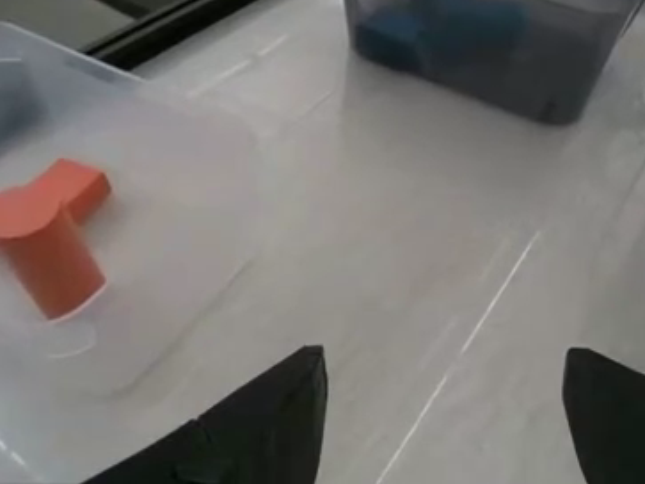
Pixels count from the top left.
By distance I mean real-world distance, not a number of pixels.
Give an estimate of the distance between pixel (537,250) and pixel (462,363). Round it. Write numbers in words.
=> Eight centimetres.
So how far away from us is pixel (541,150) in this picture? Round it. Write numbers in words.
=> Thirty-five centimetres.
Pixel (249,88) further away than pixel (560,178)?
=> Yes.
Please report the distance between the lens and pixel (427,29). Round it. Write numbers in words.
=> Thirty-seven centimetres.
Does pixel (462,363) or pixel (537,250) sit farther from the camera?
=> Pixel (537,250).
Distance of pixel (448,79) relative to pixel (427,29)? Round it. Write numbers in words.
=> Four centimetres.
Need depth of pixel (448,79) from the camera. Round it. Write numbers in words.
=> Thirty-nine centimetres.
